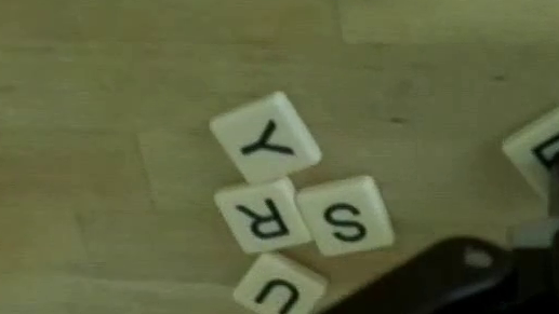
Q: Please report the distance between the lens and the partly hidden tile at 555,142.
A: Around 16.5 cm.
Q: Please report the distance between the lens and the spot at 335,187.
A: Around 18.4 cm.
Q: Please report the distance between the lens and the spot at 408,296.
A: Around 10.9 cm.
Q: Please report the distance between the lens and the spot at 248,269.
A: Around 20.9 cm.
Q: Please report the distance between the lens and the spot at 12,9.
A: Around 18.3 cm.
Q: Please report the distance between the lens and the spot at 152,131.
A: Around 19.2 cm.
